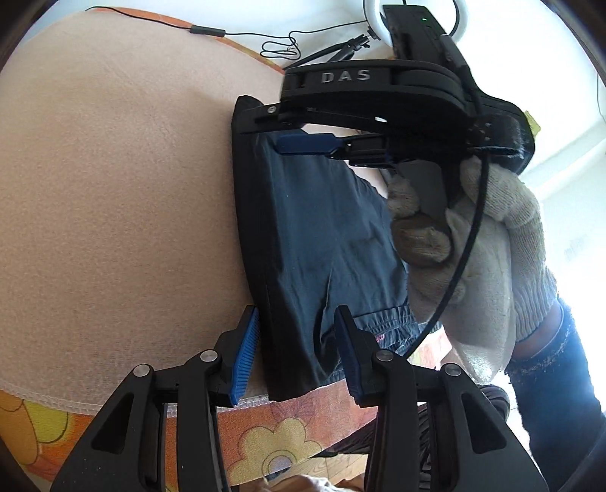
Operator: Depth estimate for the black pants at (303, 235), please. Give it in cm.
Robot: Around 17.1 centimetres.
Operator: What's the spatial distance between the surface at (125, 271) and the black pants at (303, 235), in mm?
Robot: Around 121 millimetres.
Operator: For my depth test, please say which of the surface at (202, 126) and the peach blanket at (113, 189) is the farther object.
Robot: The surface at (202, 126).
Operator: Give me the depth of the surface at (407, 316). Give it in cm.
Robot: Around 22.3 centimetres.
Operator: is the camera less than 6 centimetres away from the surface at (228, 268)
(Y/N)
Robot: N.
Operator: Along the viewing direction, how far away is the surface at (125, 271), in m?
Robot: Around 0.086 metres.
